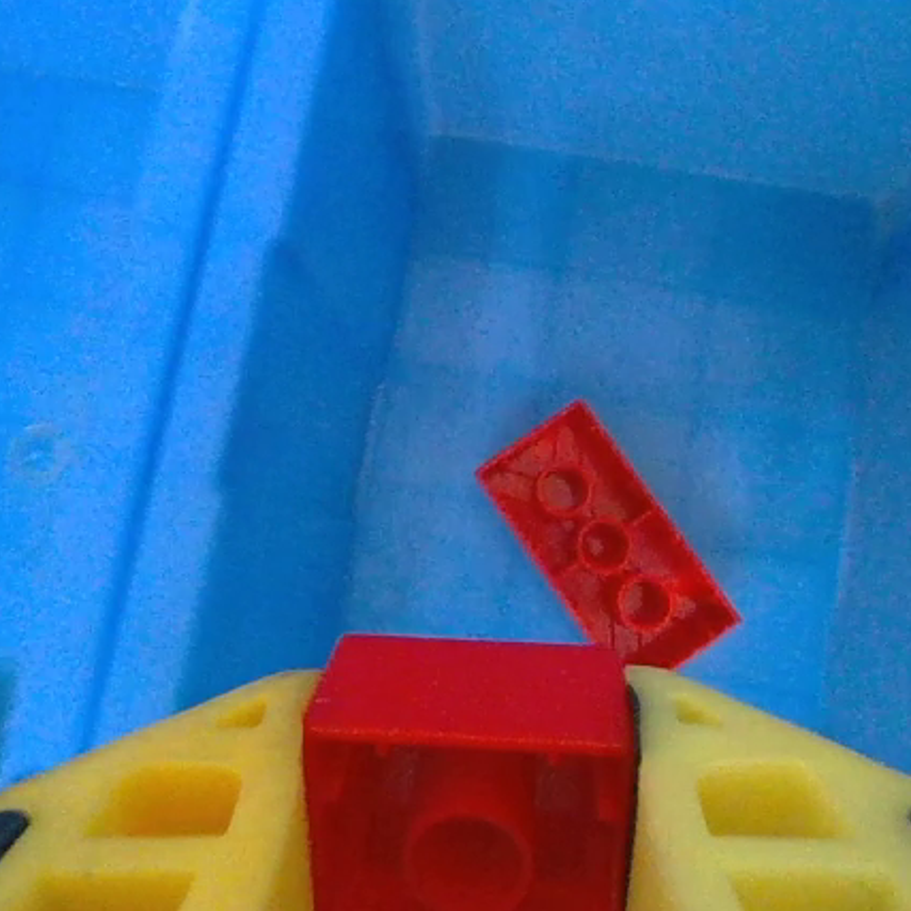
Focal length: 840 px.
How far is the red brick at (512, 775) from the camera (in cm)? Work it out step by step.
Real span ~ 2.7 cm
Edges: (304, 775), (632, 775)
Span in the image = 632 - 304 = 328 px
Depth = focal length * real span / span in the image = 840 * 2.7 / 328 = 6.9 cm
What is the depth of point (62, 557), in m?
0.12
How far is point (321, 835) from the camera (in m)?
0.06
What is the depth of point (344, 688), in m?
0.08
